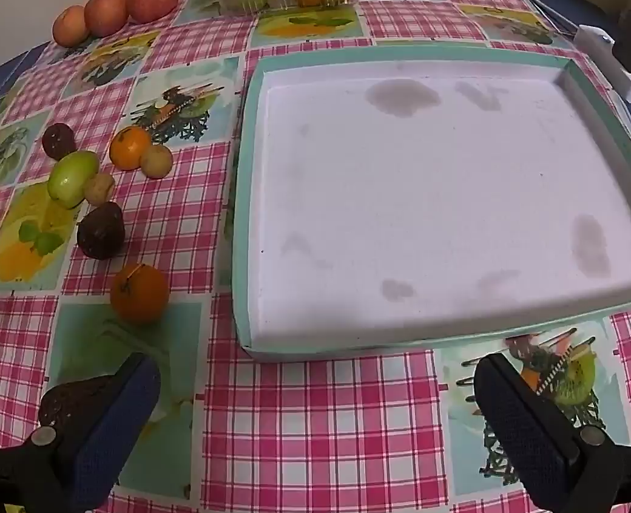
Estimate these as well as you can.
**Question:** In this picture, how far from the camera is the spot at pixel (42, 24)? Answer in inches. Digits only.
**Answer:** 17.7

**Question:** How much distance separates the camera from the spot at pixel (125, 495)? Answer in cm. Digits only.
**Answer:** 15.5

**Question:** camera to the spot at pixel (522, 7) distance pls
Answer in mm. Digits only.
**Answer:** 365

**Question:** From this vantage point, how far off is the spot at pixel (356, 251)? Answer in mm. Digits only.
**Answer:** 216

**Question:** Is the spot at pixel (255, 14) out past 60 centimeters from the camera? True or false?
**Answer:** false

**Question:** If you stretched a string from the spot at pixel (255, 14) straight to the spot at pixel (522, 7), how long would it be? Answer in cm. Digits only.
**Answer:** 35.9

